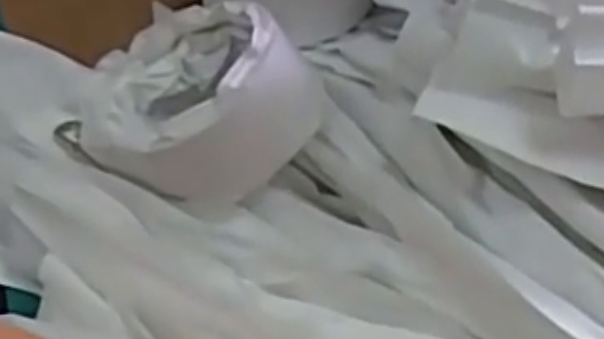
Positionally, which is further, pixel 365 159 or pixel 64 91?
pixel 64 91

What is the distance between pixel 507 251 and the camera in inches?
17.10

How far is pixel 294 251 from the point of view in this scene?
1.549 ft

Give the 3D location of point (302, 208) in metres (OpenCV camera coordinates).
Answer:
(0.000, 0.018, 0.490)

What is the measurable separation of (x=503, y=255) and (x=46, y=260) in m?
0.206

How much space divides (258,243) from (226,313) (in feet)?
0.135

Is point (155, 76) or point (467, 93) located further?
point (155, 76)

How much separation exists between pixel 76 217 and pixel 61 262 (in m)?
0.022

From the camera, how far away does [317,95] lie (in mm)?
503

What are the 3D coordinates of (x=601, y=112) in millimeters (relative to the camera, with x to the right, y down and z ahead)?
(115, -22, 400)

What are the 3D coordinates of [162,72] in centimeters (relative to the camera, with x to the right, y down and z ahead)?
(-6.7, -4.6, 51.2)

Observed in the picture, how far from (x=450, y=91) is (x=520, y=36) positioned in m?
0.037

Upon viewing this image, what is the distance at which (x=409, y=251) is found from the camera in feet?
1.501

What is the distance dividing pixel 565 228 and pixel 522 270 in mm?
25

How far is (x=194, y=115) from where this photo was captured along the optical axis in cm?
46.4

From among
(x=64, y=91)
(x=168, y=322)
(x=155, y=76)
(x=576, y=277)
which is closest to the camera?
(x=576, y=277)

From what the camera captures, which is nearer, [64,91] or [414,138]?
[414,138]

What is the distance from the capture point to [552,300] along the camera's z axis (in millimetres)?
418

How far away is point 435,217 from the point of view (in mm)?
451

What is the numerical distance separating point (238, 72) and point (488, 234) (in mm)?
129

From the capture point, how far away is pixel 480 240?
44.2 centimetres

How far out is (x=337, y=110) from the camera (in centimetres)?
50.8

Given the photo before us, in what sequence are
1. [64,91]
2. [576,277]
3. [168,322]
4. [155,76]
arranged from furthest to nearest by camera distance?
1. [64,91]
2. [155,76]
3. [168,322]
4. [576,277]
